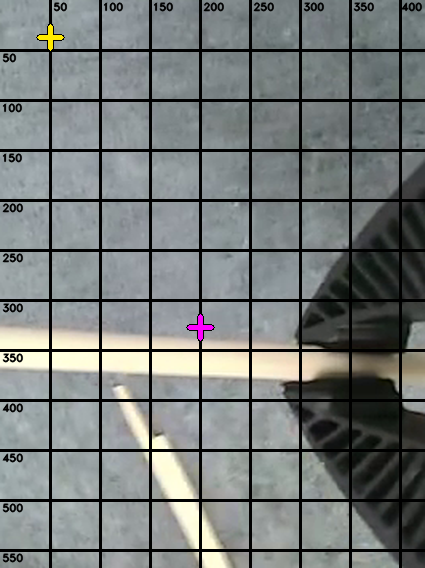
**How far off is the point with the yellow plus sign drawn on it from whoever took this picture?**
12.0 in

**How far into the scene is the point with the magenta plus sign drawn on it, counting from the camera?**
11.6 in

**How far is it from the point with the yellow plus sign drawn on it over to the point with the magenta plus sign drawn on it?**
5.3 in

